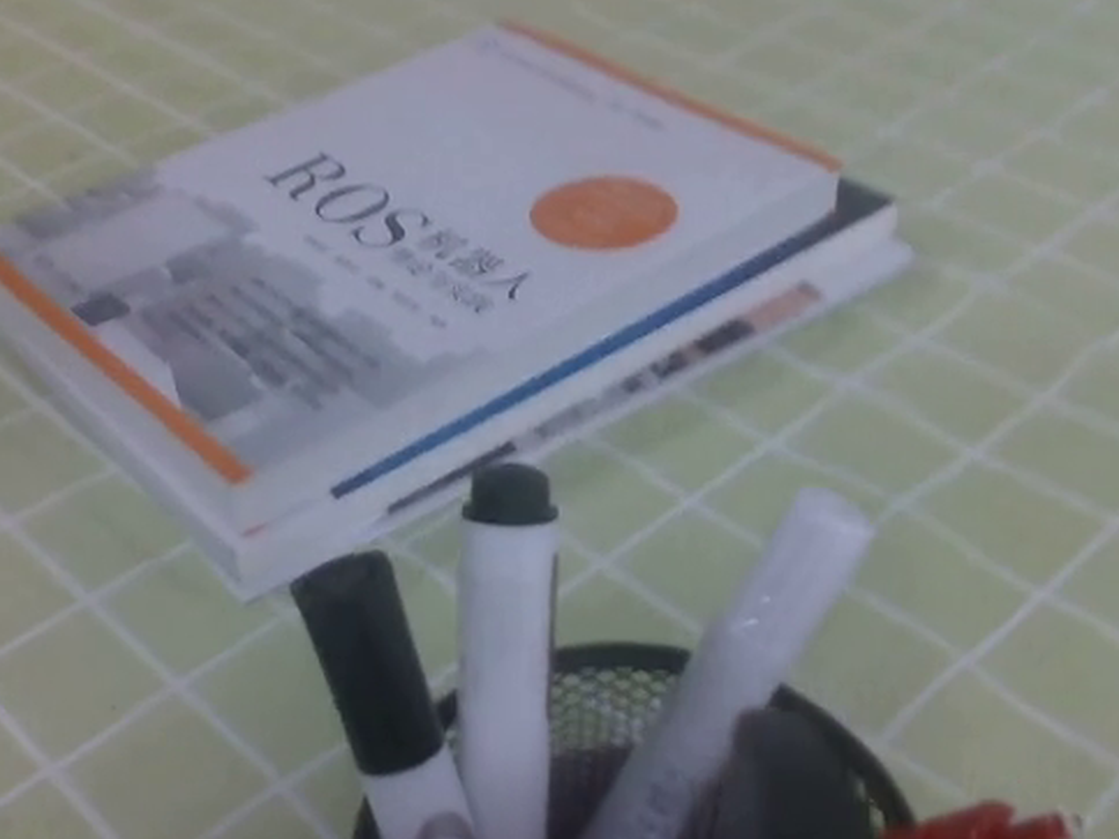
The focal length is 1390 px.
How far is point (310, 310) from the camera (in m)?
0.461
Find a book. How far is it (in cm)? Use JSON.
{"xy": [301, 303], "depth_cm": 46.5}
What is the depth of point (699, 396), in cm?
47.6
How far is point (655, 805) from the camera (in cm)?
23.9
